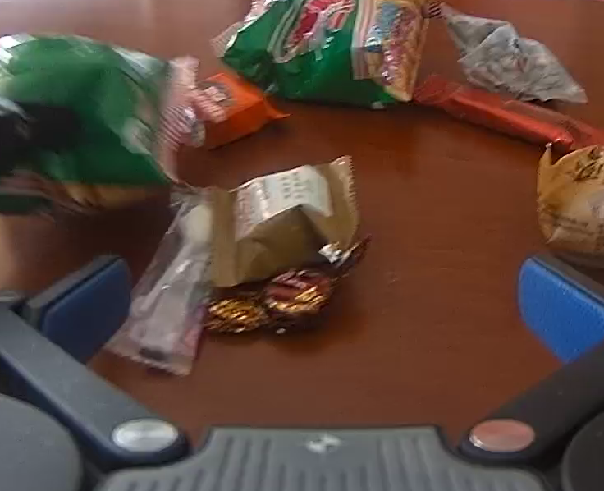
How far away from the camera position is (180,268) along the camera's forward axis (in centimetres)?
25.4

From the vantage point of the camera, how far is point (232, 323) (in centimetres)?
23.5

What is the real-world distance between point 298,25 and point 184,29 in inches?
6.41

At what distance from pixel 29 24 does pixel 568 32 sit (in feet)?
1.564

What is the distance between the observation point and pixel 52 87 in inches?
9.16

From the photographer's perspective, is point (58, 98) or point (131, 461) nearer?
point (131, 461)

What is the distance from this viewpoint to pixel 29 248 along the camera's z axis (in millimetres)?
274

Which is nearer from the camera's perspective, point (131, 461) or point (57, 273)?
point (131, 461)

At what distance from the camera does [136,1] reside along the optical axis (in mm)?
524

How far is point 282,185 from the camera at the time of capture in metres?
0.253

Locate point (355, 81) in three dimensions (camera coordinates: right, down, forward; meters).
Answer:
(0.030, -0.092, 0.333)

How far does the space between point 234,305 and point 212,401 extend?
43 millimetres

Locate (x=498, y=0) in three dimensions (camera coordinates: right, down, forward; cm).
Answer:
(17.3, -20.9, 48.1)

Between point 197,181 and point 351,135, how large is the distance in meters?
0.089

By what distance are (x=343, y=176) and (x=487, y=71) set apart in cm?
14.1

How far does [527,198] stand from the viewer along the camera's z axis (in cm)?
28.2

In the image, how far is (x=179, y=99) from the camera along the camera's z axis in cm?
27.9

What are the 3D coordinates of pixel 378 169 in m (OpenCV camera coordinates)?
(0.039, -0.038, 0.307)

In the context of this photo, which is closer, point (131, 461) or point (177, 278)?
point (131, 461)

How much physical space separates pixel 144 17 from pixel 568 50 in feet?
1.152

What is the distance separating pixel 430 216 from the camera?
0.914 ft
